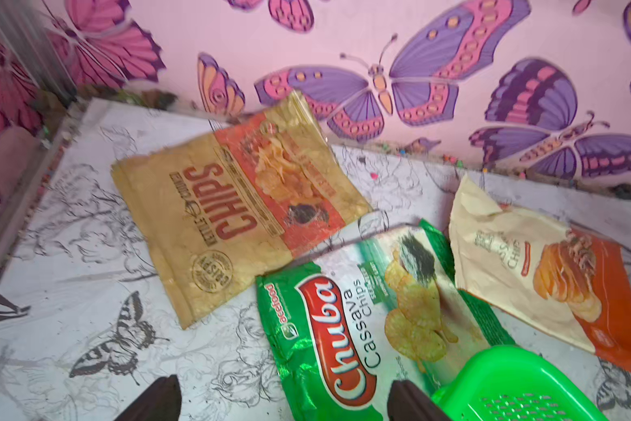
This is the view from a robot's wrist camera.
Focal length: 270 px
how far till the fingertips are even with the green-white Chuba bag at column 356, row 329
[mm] 178 mm.
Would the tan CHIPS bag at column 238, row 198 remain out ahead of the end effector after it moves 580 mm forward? No.
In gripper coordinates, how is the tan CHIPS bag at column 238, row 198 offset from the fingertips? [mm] 62 mm to the left; 28 mm down; 275 mm forward.
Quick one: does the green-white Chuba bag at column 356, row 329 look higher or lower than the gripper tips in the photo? Higher.
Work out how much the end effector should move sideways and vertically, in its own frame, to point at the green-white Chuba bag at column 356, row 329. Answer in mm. 82 mm to the right; 145 mm down.
